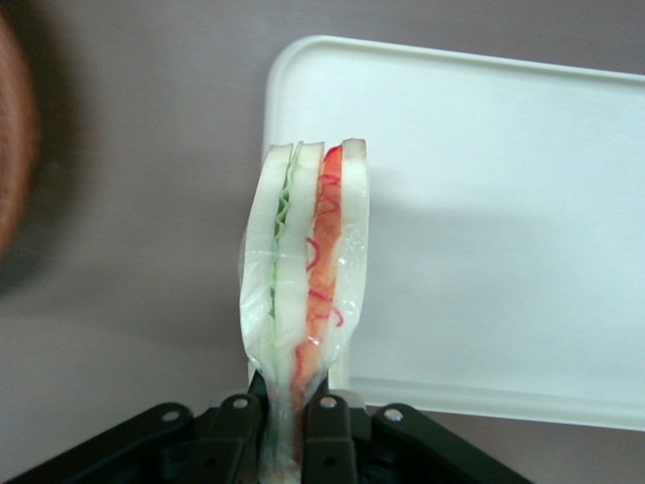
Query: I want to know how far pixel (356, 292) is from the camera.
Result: roughly 12.7 cm
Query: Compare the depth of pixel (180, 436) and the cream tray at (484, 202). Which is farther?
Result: the cream tray at (484, 202)
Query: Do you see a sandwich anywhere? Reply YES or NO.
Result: YES
